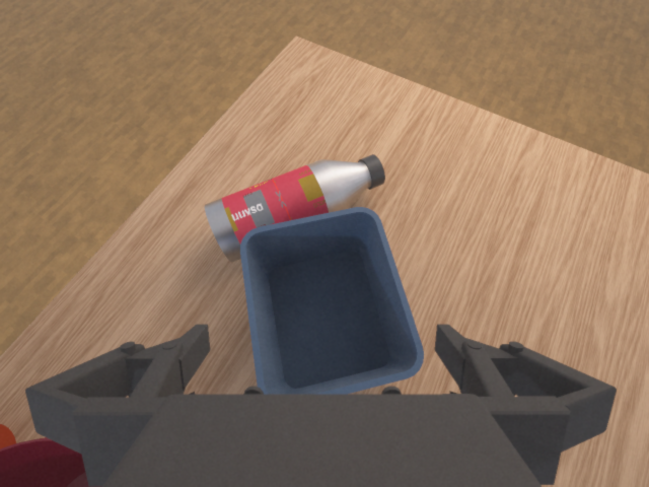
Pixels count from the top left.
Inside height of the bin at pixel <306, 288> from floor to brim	79 millimeters
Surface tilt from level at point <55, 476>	54°
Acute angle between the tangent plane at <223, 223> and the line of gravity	73°
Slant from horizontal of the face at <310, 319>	0°
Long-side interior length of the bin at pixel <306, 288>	103 millimeters
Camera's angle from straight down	22°
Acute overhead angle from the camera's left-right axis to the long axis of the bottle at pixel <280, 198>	25°
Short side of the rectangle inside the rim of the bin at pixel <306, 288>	88 millimeters
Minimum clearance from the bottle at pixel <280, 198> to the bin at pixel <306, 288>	10 millimeters
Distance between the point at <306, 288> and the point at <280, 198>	83 millimeters
